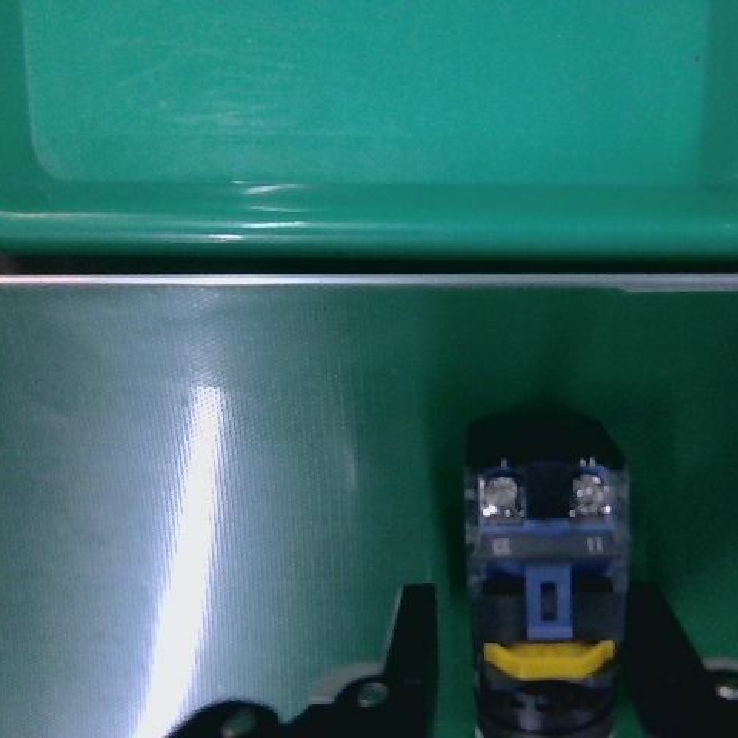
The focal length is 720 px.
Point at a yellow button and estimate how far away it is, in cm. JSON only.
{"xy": [566, 660], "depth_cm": 12.5}
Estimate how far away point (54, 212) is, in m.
0.196
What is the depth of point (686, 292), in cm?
15.4
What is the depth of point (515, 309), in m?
0.155
